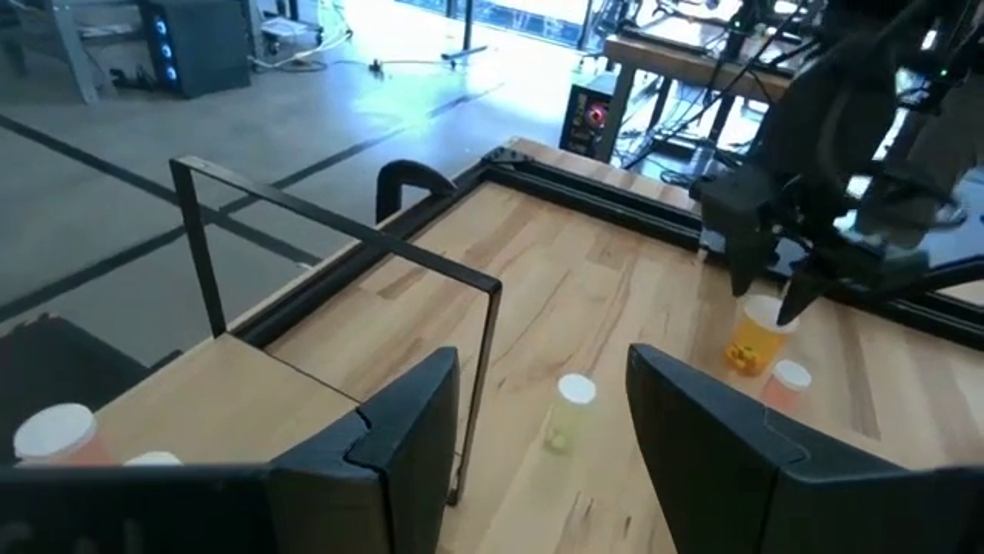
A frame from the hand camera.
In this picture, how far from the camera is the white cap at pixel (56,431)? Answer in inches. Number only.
8
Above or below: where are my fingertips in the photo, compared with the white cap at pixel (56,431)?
above
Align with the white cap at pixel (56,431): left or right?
left
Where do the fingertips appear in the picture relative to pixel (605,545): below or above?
above
